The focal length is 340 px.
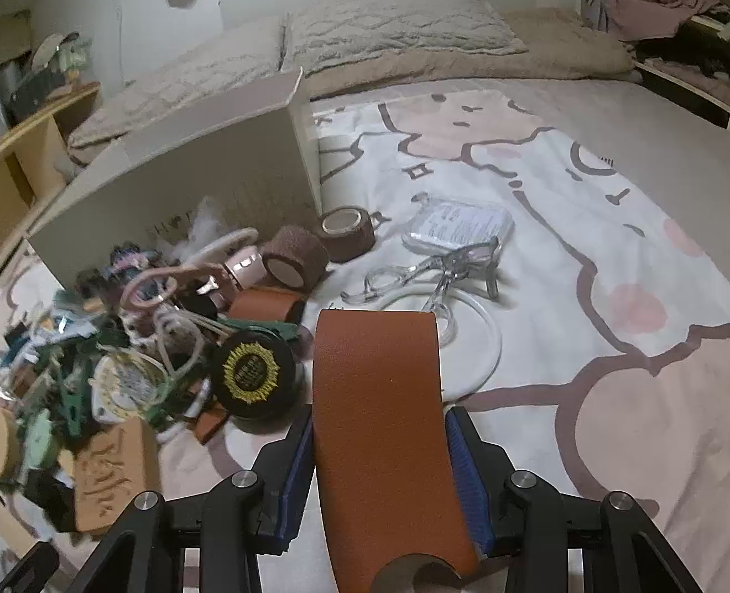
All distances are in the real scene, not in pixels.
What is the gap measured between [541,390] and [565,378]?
16 millimetres

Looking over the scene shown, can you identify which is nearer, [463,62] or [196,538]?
[196,538]

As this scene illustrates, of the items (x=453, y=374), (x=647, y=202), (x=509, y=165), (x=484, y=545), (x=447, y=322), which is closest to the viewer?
(x=484, y=545)

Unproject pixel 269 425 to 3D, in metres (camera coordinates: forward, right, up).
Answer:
(0.162, -0.050, -0.065)

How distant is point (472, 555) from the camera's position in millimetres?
78

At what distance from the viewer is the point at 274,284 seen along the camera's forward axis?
236 millimetres

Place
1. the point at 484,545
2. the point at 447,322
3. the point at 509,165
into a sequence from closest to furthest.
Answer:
the point at 484,545
the point at 447,322
the point at 509,165

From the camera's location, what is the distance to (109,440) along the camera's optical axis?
0.486 feet

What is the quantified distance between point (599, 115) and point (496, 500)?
71.4 cm

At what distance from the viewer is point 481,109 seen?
44.4 cm

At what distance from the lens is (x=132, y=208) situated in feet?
0.754

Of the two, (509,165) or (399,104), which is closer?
(509,165)

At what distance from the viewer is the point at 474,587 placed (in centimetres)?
8.9

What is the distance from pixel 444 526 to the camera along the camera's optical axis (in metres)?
0.084

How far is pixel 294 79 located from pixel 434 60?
0.532 meters

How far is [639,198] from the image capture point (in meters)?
0.237

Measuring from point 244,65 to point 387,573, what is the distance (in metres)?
1.007

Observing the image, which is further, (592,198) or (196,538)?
(592,198)

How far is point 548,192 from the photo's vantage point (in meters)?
0.271

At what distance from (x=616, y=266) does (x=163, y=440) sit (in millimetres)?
319

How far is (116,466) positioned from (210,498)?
137mm

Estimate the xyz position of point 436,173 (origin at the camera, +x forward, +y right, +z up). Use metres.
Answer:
(0.323, 0.070, 0.125)

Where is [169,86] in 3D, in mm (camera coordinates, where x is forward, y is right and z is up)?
(712, -555, 604)
